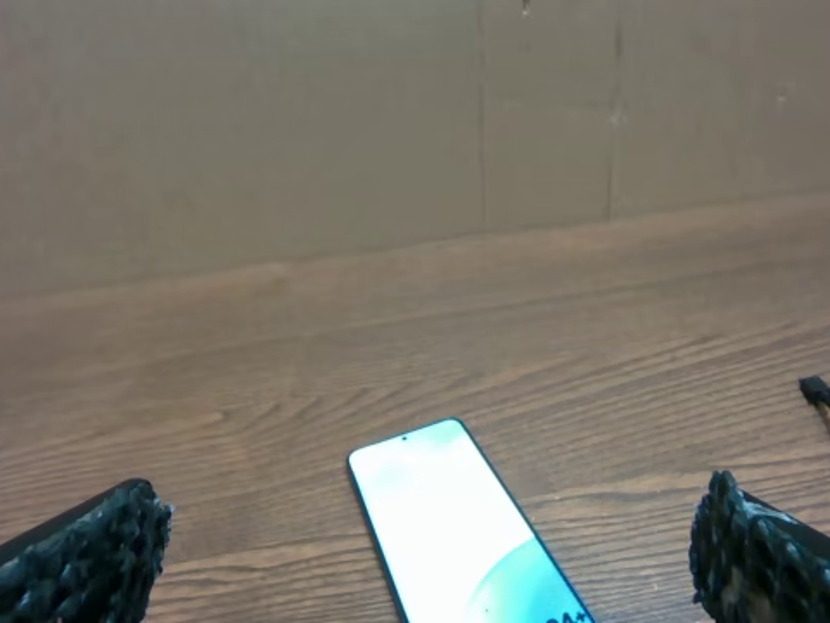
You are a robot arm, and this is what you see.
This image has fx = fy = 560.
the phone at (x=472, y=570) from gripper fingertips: 0.191 meters
